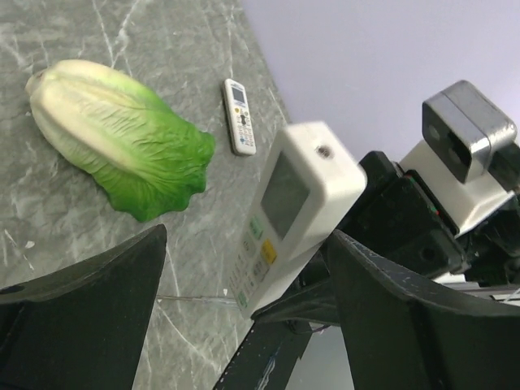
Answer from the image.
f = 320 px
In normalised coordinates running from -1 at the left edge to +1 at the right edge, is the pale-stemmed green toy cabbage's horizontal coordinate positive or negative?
negative
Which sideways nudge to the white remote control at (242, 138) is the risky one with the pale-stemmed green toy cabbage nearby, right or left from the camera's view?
left
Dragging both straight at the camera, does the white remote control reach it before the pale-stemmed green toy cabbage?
no
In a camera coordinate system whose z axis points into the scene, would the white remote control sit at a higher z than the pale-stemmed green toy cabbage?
yes
